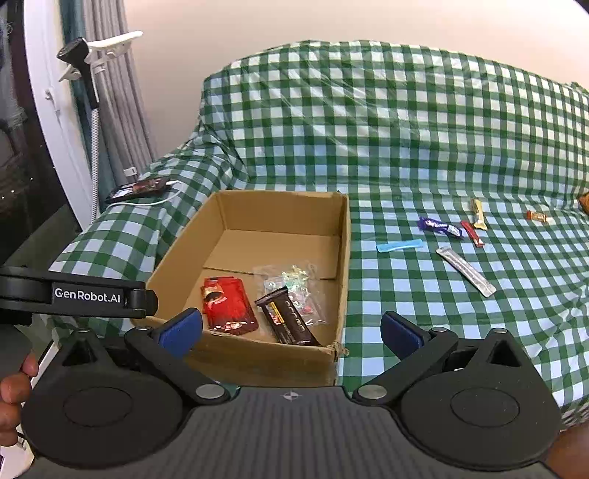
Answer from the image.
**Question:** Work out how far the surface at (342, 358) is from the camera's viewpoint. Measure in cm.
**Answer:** 39.8 centimetres.

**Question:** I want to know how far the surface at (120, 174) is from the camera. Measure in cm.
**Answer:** 86.9 centimetres.

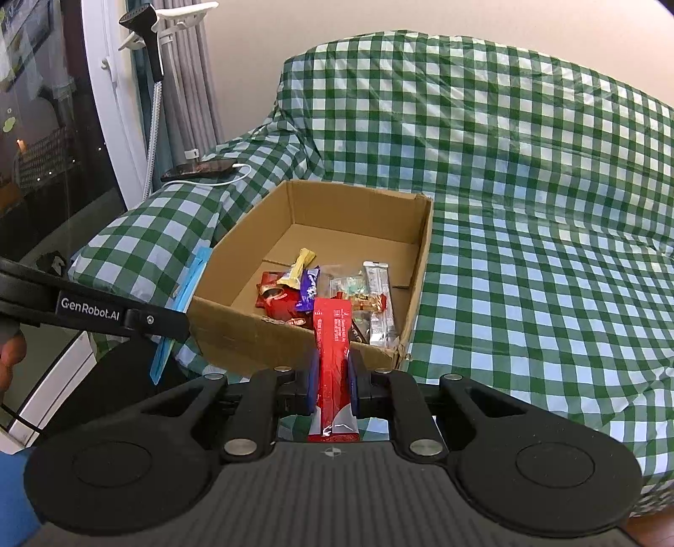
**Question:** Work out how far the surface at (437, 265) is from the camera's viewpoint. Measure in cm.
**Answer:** 59.1 centimetres.

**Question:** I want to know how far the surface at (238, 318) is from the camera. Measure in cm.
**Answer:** 34.0 centimetres.

